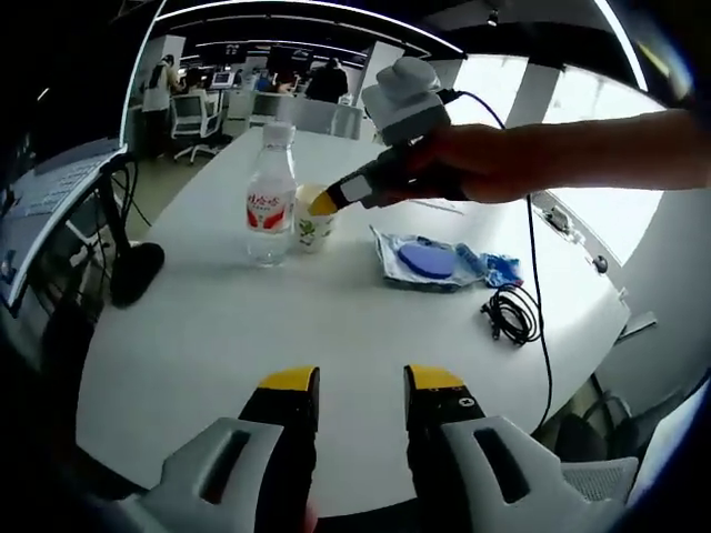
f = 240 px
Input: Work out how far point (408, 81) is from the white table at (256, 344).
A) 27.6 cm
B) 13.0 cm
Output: A)
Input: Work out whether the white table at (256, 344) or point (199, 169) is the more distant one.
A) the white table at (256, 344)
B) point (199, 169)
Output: B)
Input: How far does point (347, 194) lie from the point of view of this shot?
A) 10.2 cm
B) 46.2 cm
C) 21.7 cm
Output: C)
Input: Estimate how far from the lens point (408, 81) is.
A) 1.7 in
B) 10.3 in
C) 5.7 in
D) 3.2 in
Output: C)
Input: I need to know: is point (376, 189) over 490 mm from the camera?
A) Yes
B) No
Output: B)
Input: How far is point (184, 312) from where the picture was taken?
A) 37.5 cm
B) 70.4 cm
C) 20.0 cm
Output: C)
